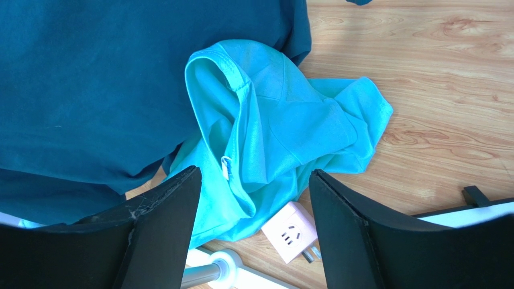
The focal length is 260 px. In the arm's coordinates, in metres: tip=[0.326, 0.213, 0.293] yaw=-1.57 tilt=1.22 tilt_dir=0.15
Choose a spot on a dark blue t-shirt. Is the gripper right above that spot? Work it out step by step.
Dark blue t-shirt: pixel (97, 117)
Going straight down, the gripper lands at: (322, 206)
Gap right in the image ≈ -0.182 m
Gap up in the image ≈ 0.076 m
Image right, in the arm's axes = (cos(yaw), sin(yaw)) = (cos(-1.57), sin(-1.57)) = (0.001, -1.000)
Image up, in the arm's axes = (-sin(yaw), cos(yaw)) = (1.000, 0.001)
Move = gap right × image right + gap up × image up = -0.182 × (0.001, -1.000) + 0.076 × (1.000, 0.001) = (0.076, 0.182) m
Goal = tip + move = (0.326, 0.213) + (0.076, 0.182) = (0.402, 0.395) m
Distance to move = √(0.076² + 0.182²) = 0.197 m
Lined up (within 0.02 m)? 0.197 ≥ 0.02, so no
